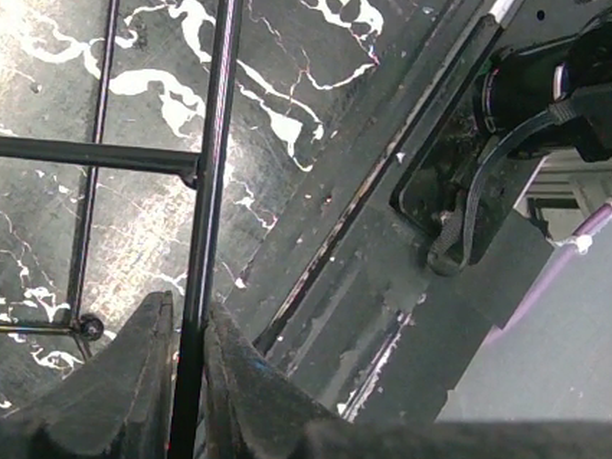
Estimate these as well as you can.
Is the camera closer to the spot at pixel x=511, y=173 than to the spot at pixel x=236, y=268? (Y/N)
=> N
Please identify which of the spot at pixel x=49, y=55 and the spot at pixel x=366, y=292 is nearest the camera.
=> spot at pixel x=49, y=55
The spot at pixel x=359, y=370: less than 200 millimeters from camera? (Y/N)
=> N
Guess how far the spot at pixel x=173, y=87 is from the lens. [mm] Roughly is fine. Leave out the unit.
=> 315
